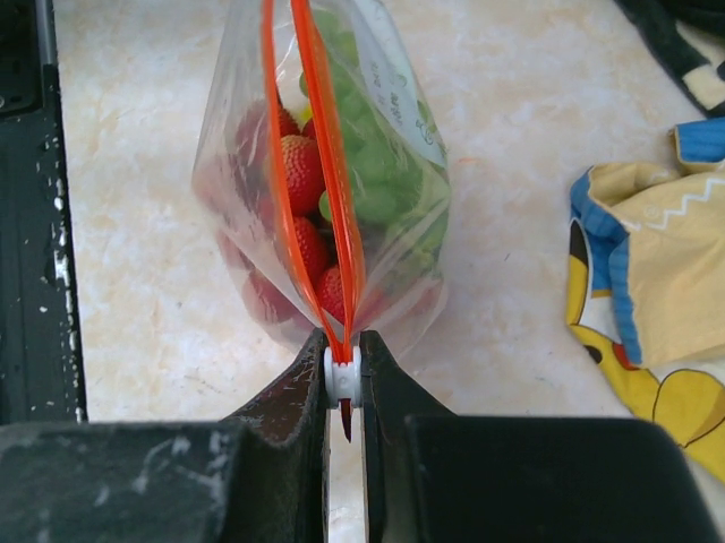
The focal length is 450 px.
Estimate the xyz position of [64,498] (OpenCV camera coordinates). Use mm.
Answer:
(-20, 15, 30)

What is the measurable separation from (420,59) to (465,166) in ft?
0.374

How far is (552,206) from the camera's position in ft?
1.224

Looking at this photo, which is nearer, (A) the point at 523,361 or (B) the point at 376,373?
(B) the point at 376,373

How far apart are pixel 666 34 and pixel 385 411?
1.547 feet

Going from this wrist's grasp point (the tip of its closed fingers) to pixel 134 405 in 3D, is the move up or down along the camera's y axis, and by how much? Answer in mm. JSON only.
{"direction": "down", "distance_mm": 84}

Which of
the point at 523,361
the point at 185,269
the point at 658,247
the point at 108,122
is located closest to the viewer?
the point at 658,247

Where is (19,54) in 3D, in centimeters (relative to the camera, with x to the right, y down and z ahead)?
(-32.7, -21.0, 41.9)

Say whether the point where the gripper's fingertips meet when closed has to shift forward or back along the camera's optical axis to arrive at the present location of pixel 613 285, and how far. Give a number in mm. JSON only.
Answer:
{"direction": "forward", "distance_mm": 175}

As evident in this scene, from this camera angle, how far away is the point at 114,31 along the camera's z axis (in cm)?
42.9

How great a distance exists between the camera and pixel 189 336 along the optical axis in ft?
1.187

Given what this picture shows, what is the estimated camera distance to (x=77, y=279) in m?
0.376

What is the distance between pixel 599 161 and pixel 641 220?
77 mm

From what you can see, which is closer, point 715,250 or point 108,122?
point 715,250

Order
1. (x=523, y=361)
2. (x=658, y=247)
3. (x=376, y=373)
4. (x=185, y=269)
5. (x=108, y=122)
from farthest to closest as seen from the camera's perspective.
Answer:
(x=108, y=122), (x=185, y=269), (x=523, y=361), (x=658, y=247), (x=376, y=373)

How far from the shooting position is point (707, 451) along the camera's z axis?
31.0 centimetres

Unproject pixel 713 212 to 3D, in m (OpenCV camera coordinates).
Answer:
(0.258, -0.046, 0.322)

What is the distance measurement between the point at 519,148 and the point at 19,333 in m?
0.451

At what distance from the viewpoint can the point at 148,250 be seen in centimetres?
37.9

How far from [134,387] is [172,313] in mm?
65

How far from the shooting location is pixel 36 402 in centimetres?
35.2

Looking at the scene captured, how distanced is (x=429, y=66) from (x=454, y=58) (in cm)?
2.5

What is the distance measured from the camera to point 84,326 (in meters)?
0.367

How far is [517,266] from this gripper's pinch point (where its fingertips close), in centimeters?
25.3

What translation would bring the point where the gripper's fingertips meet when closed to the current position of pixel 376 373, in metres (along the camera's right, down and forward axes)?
(0.007, 0.002, -0.047)

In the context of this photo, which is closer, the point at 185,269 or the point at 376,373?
the point at 376,373

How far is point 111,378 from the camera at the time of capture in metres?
0.357
